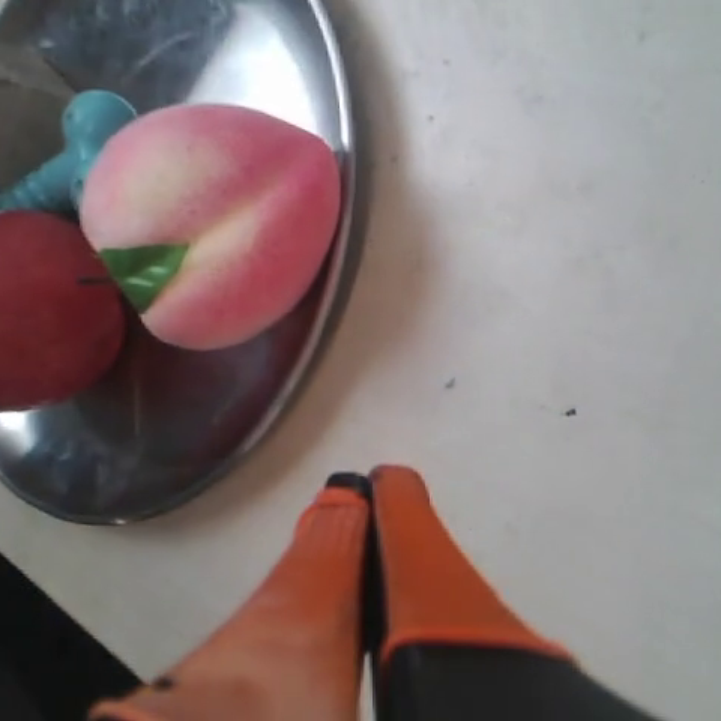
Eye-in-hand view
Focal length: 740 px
[INFO] gripper nearer the plate at pixel 125,451 vs the peach at pixel 221,194: the peach
